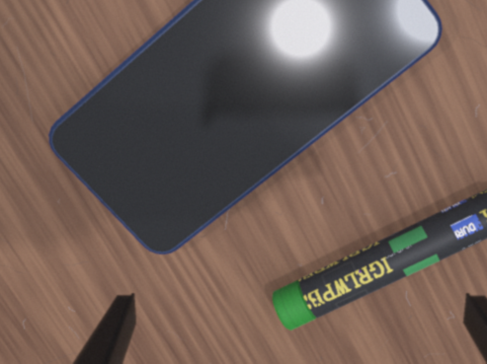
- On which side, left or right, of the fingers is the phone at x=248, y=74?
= left
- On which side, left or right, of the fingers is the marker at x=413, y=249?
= right
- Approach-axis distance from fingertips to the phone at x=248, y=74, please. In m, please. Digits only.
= 0.090
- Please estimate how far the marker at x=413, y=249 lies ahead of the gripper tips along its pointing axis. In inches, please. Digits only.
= 3.2
